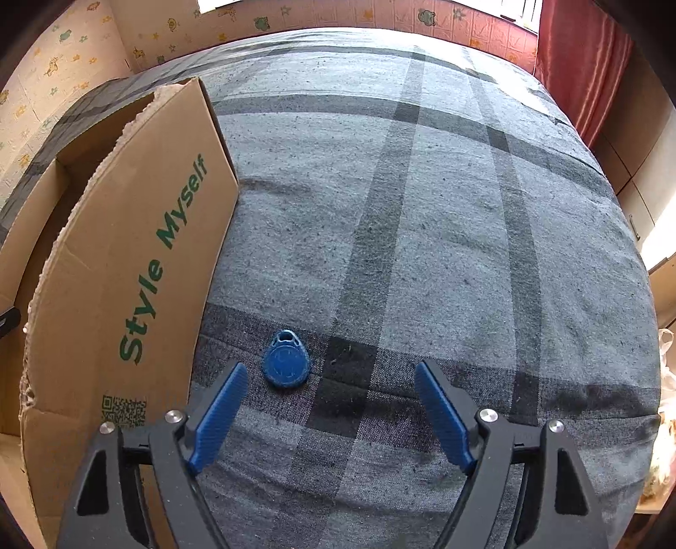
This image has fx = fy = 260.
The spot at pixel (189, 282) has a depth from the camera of 13.8 cm.
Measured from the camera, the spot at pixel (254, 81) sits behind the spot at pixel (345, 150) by 10.3 cm.
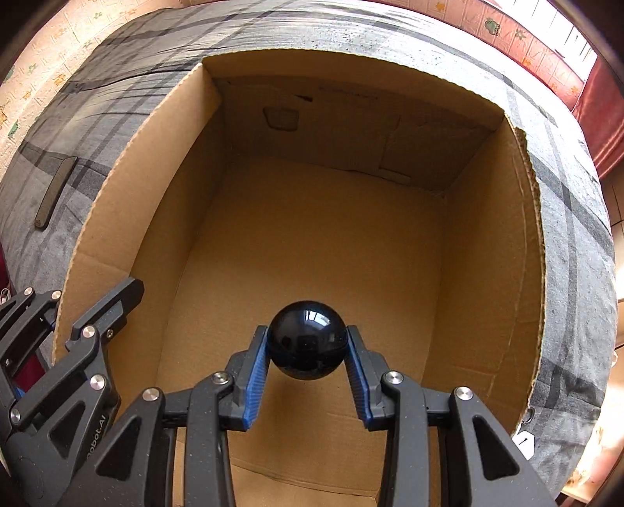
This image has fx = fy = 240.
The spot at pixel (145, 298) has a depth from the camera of 13.8 cm.
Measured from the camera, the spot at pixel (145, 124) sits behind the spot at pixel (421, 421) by 3.8 cm.
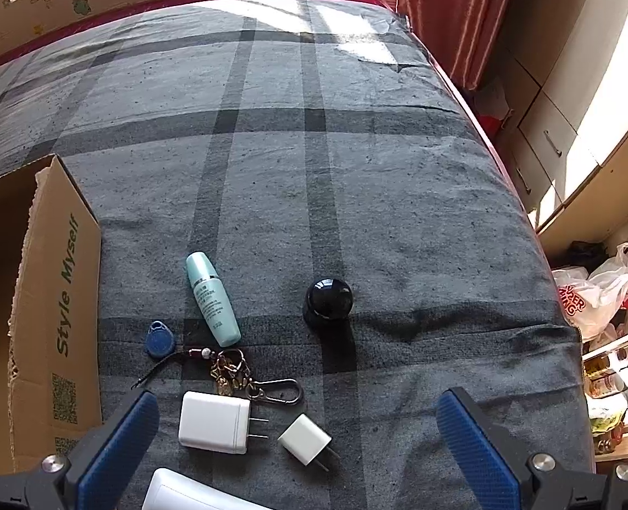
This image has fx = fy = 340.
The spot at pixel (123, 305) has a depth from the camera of 26.8 cm.
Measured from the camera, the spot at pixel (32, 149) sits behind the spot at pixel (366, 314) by 9.7 cm.
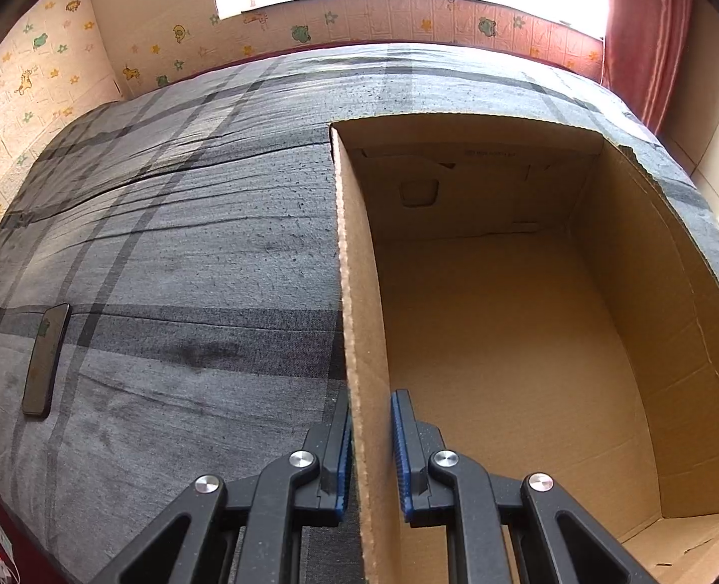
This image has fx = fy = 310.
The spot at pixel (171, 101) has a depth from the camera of 60.4 cm.
